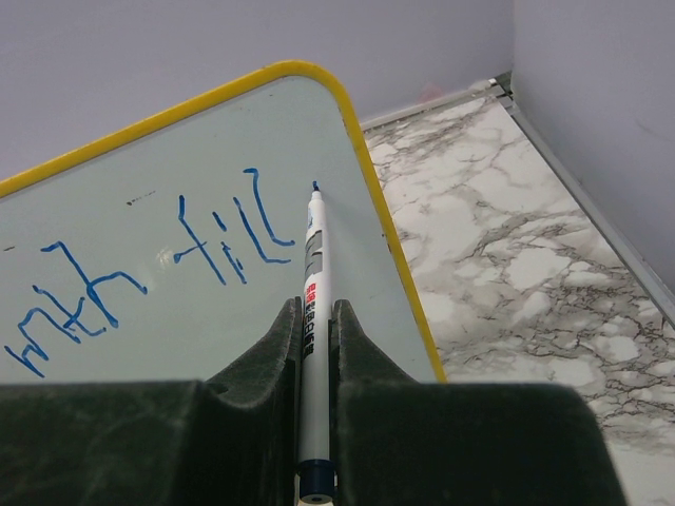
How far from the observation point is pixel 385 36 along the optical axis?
51.7cm

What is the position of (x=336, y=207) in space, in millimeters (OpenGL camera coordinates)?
(-2, 24, -199)

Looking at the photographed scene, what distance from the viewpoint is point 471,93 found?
1.874 feet

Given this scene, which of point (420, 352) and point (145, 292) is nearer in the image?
point (145, 292)

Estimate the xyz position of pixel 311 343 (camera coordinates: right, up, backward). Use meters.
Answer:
(-0.008, -0.025, -0.117)

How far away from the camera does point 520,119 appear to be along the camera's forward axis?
0.526 metres

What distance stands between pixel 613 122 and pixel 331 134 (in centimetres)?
34.5

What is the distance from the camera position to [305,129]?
0.184 metres

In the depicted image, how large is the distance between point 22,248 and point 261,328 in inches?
4.78

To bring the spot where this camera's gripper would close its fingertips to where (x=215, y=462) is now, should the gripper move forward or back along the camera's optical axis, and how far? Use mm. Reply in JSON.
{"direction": "back", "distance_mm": 105}

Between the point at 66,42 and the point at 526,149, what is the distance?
0.536 m

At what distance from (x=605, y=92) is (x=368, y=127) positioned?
29.0 centimetres

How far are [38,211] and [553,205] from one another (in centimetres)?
42.9

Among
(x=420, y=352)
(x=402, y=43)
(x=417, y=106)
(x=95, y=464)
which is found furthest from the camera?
(x=417, y=106)

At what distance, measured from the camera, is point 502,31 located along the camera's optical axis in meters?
0.537

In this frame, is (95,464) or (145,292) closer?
(95,464)

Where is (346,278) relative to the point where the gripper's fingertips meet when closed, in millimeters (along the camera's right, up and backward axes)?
(9, 8, -65)

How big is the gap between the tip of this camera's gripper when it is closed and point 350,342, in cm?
4.5

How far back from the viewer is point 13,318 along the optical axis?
0.211 metres

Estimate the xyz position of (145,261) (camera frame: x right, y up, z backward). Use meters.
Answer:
(-0.097, -0.003, -0.204)

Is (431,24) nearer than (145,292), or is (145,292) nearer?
(145,292)

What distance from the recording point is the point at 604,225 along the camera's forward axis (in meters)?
0.410

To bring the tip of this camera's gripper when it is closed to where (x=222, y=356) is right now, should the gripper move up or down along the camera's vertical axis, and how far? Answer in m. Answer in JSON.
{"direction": "down", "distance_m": 0.037}

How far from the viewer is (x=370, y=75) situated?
0.552 meters

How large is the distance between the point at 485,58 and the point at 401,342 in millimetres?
486

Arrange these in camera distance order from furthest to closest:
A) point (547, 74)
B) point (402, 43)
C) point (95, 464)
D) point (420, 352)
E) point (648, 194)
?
1. point (402, 43)
2. point (547, 74)
3. point (648, 194)
4. point (420, 352)
5. point (95, 464)

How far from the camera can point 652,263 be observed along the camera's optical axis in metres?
0.371
